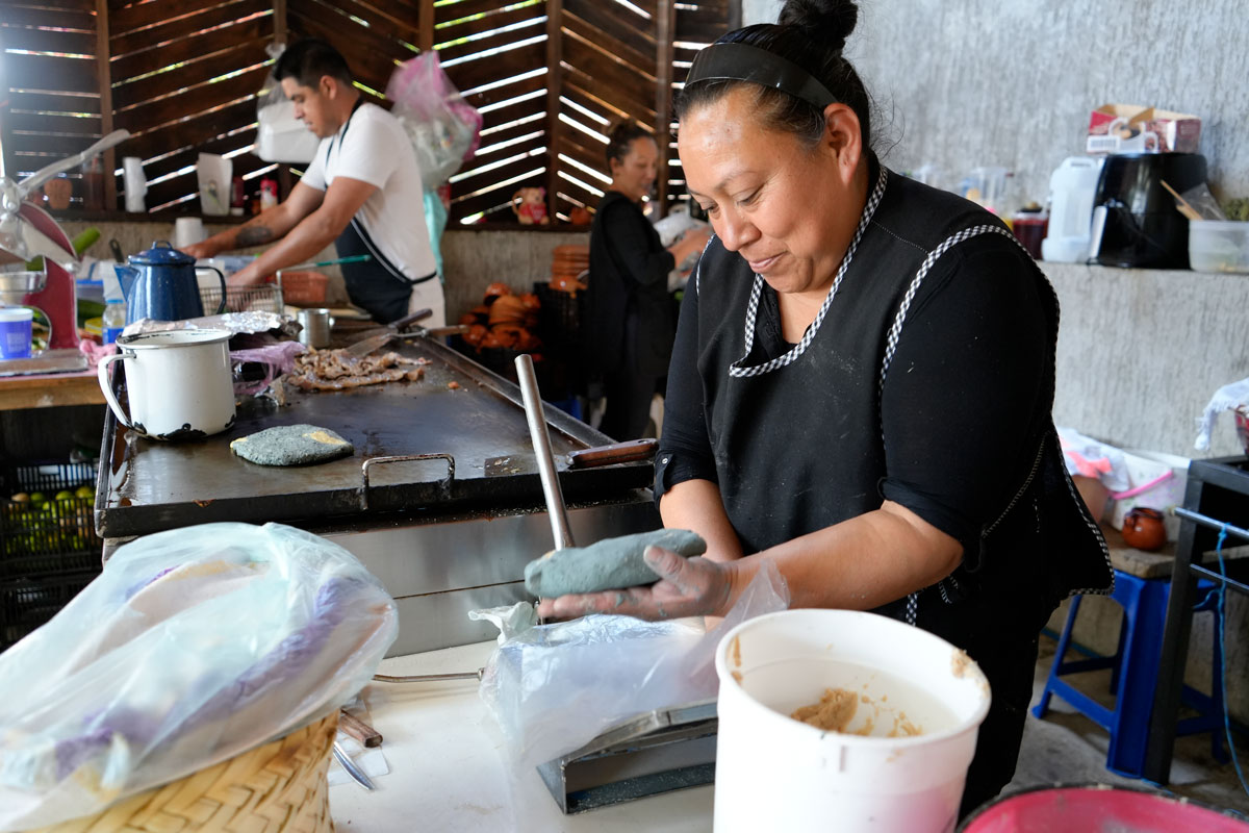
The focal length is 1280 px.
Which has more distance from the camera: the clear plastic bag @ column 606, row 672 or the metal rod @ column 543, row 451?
the metal rod
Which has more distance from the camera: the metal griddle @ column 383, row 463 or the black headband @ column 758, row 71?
the metal griddle
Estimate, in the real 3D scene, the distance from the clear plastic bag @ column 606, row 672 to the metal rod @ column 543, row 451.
327mm
